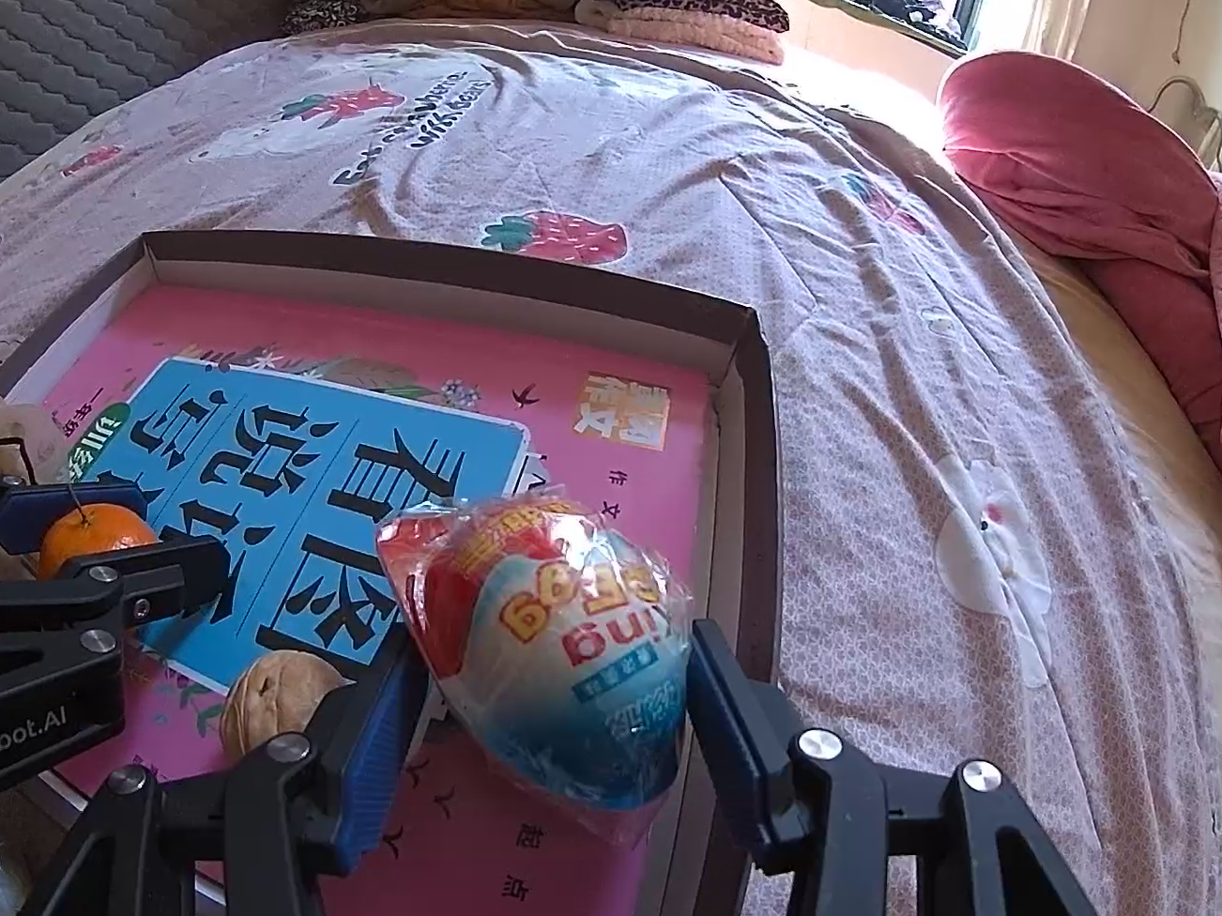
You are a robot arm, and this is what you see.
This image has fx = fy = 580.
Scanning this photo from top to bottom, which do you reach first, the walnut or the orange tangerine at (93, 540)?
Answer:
The orange tangerine.
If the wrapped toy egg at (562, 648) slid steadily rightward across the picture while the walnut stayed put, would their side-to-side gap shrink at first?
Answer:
No.
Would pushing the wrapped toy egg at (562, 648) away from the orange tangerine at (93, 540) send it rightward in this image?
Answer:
Yes.
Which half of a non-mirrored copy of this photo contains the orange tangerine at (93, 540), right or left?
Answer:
Left.
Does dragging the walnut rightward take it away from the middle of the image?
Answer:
No.
